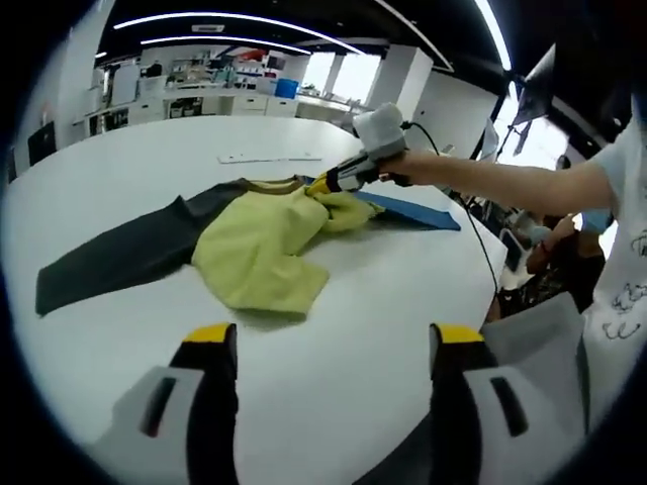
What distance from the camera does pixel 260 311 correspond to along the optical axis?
20.4 centimetres

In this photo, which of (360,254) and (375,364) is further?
(360,254)

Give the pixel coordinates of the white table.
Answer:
(121, 162)

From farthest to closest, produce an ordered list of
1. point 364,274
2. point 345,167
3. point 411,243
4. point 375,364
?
point 411,243 → point 345,167 → point 364,274 → point 375,364

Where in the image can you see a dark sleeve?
(111,258)

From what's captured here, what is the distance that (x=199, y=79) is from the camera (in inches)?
135.19

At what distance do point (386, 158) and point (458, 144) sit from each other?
15.698ft

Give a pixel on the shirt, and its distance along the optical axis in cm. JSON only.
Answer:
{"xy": [258, 243], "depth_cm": 24.7}

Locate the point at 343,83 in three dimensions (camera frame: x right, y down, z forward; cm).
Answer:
(31.0, -417.1, 467.7)

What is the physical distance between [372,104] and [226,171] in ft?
14.708

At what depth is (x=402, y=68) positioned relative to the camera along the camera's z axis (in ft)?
9.945

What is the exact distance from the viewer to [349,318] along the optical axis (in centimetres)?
22.9

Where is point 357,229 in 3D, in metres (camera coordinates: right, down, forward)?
(0.045, -0.014, 0.371)

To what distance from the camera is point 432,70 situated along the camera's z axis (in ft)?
11.422

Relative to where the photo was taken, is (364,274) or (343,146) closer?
(364,274)

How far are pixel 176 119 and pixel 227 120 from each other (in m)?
0.258

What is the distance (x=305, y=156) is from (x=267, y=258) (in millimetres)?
443

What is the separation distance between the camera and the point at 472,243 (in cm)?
49.4

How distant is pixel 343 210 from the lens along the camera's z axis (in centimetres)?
35.2

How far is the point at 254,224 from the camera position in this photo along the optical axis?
27.8 centimetres
